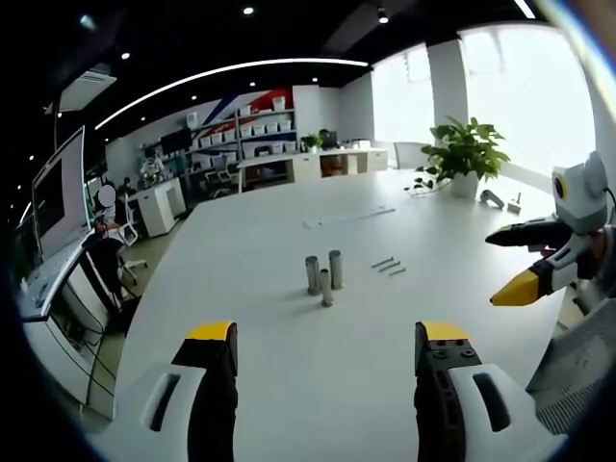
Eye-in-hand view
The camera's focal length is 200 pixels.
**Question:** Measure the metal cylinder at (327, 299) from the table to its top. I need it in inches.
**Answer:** It's 2.4 inches tall.

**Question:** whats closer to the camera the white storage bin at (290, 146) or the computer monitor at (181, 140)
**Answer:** Looks like the computer monitor.

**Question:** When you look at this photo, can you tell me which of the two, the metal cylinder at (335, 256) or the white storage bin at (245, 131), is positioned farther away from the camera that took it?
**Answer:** The white storage bin is further.

